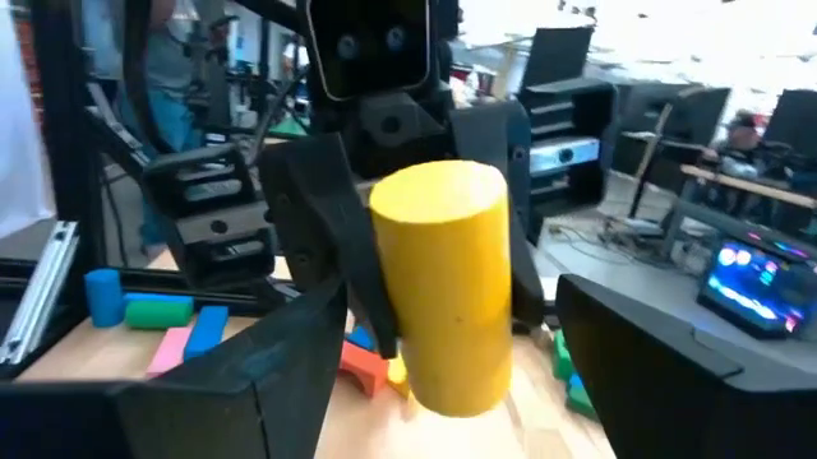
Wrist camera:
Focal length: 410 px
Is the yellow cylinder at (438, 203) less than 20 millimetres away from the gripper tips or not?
no
